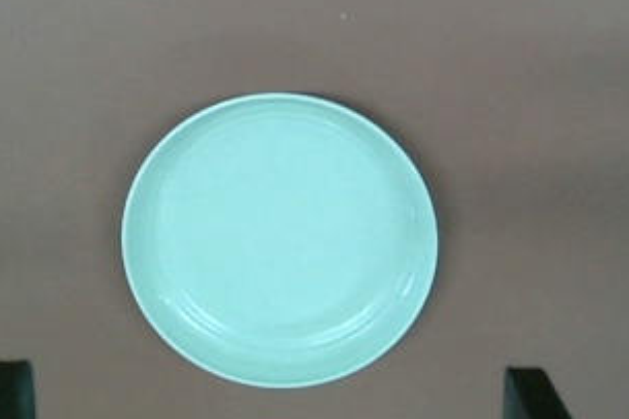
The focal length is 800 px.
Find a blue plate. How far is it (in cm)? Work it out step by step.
Position in the image: (279, 230)
Endpoints: (122, 240), (436, 240)
Size in pixels = 436 − 122 = 314 px
Actual size ≈ 19.8 cm
Depth = focal length × actual size ÷ size in pixels = 800 × 19.8 ÷ 314 = 50.4 cm
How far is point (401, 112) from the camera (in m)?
0.505
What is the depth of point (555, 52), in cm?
49.5
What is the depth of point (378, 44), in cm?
49.6
